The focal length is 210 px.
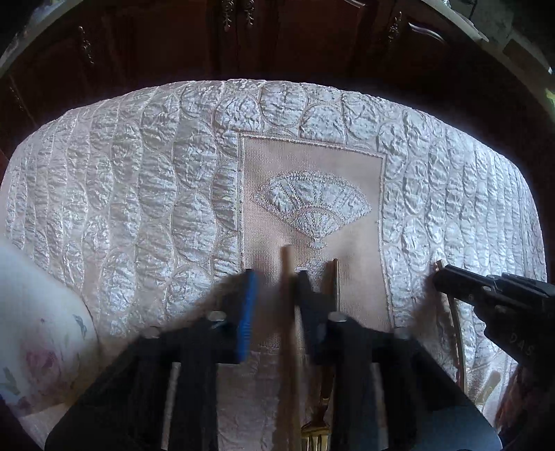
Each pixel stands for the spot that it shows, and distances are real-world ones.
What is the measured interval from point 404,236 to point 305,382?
120 millimetres

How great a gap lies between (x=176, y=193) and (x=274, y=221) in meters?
0.068

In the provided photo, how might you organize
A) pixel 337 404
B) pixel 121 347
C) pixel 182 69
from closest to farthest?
pixel 337 404
pixel 121 347
pixel 182 69

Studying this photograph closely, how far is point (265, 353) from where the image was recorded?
4.08 inches

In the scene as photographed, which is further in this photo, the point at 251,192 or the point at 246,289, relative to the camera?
the point at 251,192

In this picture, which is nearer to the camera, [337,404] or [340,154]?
[337,404]

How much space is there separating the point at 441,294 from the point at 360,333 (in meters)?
0.120

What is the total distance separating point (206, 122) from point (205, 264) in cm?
9.0

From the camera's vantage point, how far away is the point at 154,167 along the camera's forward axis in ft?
0.411

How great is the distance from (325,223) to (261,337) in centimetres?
8.0

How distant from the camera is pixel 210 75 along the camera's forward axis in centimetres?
46.4

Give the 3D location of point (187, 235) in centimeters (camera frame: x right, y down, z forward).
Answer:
(-5.4, 0.5, 12.5)

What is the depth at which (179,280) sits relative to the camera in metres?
0.117

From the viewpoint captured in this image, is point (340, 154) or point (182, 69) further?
point (182, 69)

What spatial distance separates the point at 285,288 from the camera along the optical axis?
0.395 ft

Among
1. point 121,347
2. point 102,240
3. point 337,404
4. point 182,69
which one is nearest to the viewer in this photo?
point 337,404

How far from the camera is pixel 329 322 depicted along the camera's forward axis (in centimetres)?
7.3

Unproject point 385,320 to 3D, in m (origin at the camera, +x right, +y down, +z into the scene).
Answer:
(0.073, 0.061, 0.116)

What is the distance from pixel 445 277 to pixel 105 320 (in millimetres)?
244

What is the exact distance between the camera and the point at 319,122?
5.02 inches

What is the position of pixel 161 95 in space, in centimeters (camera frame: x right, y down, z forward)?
(-8.1, -9.5, 11.7)

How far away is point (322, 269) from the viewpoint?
12.6 cm

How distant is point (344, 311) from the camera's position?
117 mm
